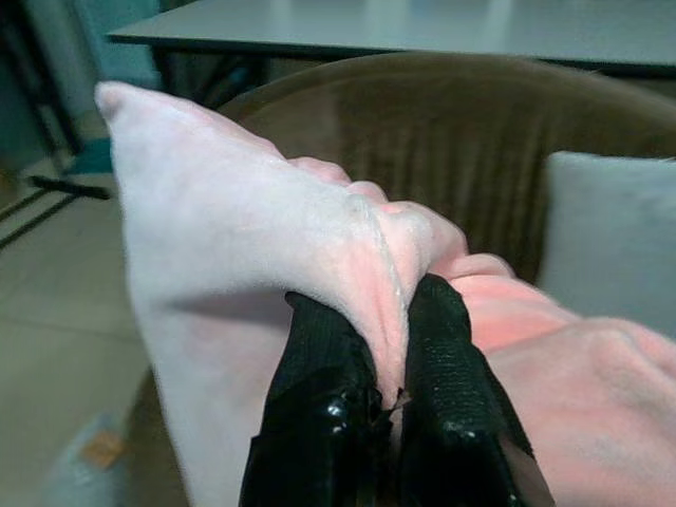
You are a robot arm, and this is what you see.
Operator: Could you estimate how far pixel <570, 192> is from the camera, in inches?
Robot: 16.9in.
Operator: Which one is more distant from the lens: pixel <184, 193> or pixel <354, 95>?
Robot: Pixel <354, 95>.
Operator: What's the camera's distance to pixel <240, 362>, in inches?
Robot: 4.7in.
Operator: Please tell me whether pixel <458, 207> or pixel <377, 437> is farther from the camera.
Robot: Pixel <458, 207>.
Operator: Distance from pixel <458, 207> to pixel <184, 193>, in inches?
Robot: 20.2in.
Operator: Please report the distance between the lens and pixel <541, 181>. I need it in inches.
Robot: 21.9in.
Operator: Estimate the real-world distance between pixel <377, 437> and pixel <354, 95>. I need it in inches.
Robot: 23.6in.
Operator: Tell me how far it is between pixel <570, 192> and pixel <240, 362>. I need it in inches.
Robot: 16.2in.
